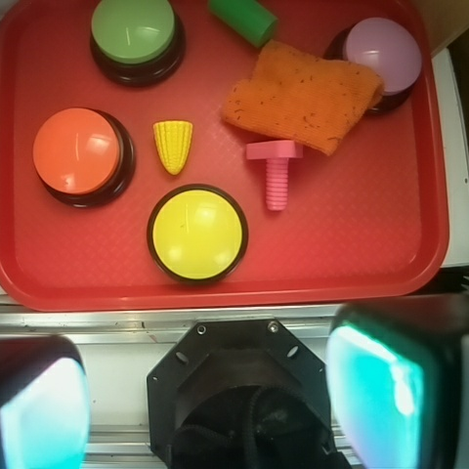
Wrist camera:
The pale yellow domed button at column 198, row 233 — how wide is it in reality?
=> 8.2 cm
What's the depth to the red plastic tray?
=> 29.2 cm
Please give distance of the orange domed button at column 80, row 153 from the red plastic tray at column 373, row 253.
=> 26.9 cm
